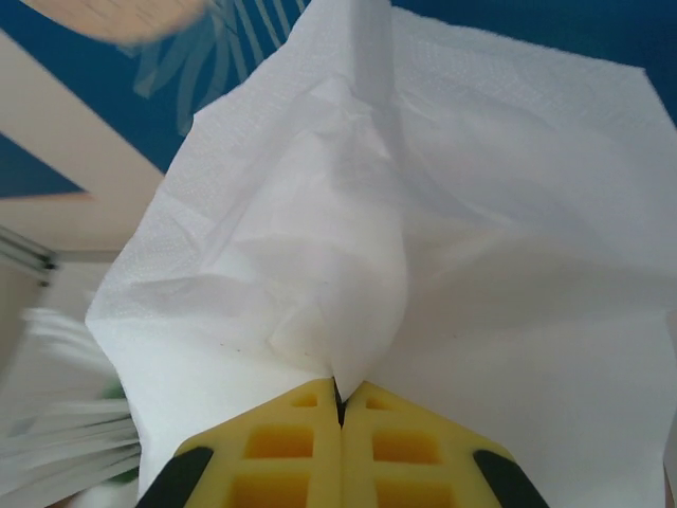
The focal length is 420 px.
Measured from the camera, the spot at pixel (371, 445) is 0.066 m away.
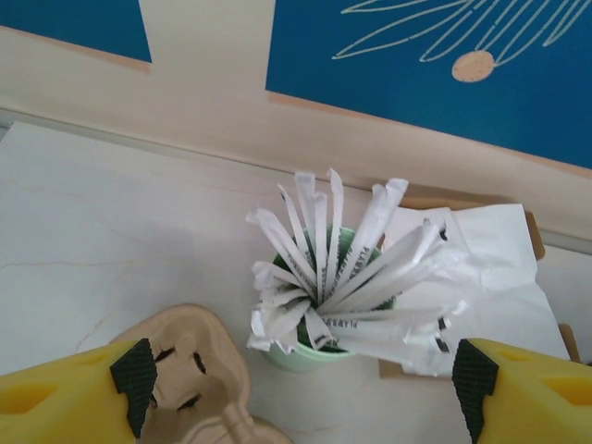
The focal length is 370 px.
Measured from the camera, the spot at pixel (467, 45) is 0.317 m away.
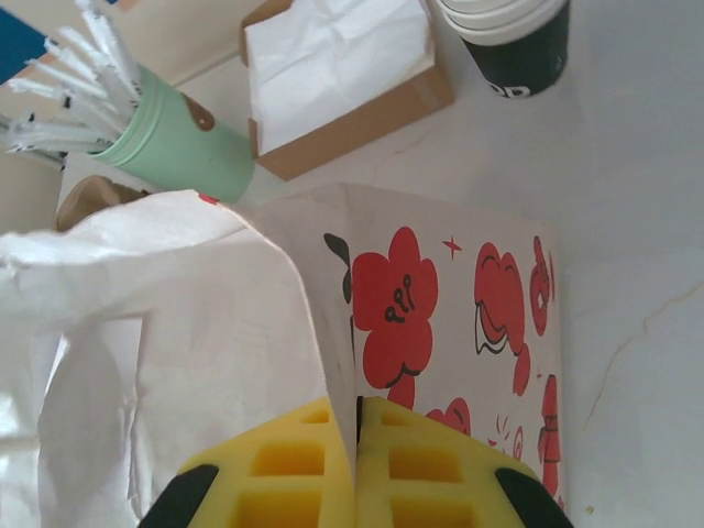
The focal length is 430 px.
Measured from the camera, the spot at pixel (328, 406) is 0.086 m away.
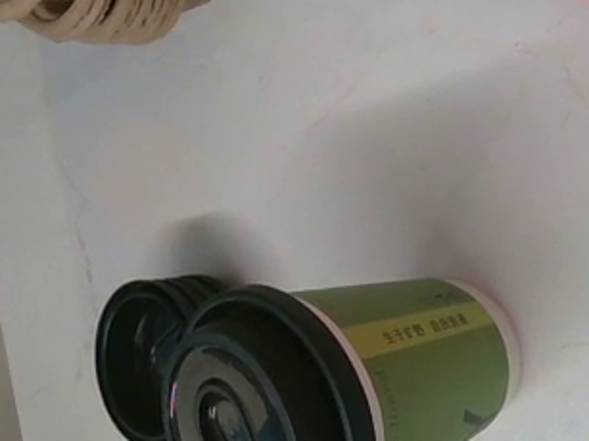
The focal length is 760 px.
Measured from the camera, the spot at pixel (127, 424) is 0.404 m away.
